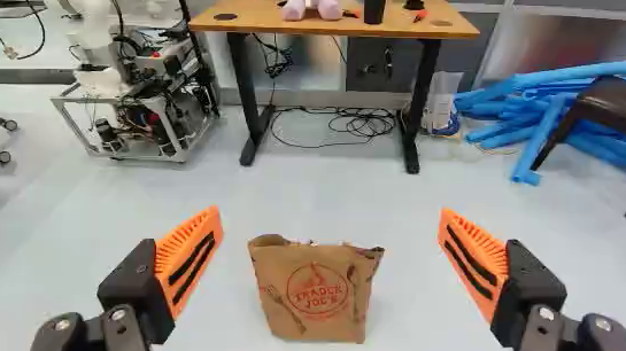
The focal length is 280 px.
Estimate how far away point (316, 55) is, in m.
1.622
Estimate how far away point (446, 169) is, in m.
1.420
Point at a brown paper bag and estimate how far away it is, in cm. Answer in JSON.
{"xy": [313, 285], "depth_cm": 76.3}
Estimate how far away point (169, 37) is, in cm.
131.2
